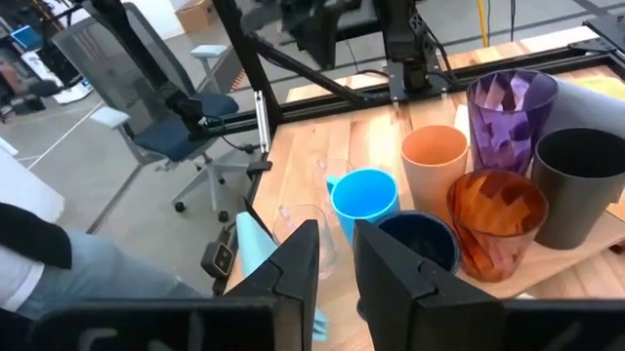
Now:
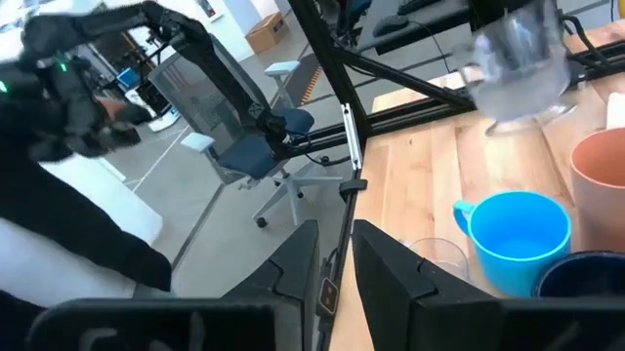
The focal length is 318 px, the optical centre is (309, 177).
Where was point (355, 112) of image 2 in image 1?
[267, 100]
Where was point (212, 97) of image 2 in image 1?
[131, 72]
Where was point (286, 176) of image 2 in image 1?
[208, 161]
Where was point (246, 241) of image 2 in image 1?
[162, 225]
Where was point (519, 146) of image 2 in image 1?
[395, 139]
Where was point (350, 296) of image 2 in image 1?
[244, 260]
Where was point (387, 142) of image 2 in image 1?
[294, 130]
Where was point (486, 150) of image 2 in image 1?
[371, 141]
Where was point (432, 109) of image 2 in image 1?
[334, 104]
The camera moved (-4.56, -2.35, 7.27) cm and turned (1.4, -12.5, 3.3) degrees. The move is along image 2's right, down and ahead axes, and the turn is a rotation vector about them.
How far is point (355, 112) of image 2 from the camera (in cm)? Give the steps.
Same point in image 1: (267, 100)
Lens distortion: small
With the camera's turn undone = (267, 100) rotated by (-1.4, 12.5, -3.3) degrees = (333, 109)
Shift in x = 333 - 355 = -22 px
Pixels from centre = 333 - 309 = 24 px
Depth = (focal length * move right - pixels from centre * move ahead) / shift = (318 * (-4.56) - 24 * 7.27) / (-22) = (-1450.08 - 174.48) / (-22) = -1624.56 / (-22) = 73.8 cm
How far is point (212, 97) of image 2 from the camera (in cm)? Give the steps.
Same point in image 1: (131, 72)
Lens distortion: small
With the camera's turn undone = (131, 72) rotated by (-1.4, 12.5, -3.3) degrees = (209, 97)
Shift in x = 209 - 212 = -3 px, too small to triangulate
Estimated depth: about 188.3 cm
